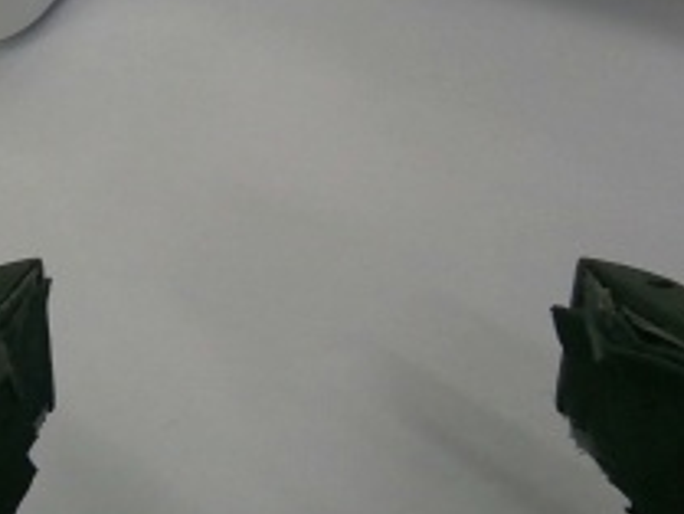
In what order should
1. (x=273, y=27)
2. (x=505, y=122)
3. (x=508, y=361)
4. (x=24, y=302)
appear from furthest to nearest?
1. (x=273, y=27)
2. (x=505, y=122)
3. (x=508, y=361)
4. (x=24, y=302)

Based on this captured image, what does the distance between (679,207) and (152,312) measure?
0.121 metres

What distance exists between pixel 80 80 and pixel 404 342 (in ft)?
0.423

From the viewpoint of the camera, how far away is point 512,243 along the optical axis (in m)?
0.164

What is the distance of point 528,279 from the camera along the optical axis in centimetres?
16.1

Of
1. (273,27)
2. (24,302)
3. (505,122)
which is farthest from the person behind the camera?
(273,27)

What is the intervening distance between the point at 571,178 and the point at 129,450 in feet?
0.389

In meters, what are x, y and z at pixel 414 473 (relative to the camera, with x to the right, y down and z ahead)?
(0.014, 0.044, 0.148)

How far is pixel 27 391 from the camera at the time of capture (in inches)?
3.23

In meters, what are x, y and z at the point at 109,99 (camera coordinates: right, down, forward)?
(-0.069, -0.047, 0.205)

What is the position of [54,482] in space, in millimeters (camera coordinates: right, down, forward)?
(-68, 54, 161)

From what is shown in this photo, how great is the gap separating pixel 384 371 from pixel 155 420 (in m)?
0.054

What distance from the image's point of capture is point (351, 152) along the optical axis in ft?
0.596

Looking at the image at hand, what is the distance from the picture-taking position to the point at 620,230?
0.161 m

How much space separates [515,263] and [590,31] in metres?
0.064

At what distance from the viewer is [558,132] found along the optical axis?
6.82 inches

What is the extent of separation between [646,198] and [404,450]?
7.5 cm

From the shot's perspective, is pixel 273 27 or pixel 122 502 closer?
pixel 122 502

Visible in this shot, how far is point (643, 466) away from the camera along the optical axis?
0.085 metres

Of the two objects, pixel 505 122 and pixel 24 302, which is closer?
pixel 24 302

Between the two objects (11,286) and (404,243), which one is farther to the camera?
(404,243)

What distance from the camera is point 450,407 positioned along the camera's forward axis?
0.501 ft

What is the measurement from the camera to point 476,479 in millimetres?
146
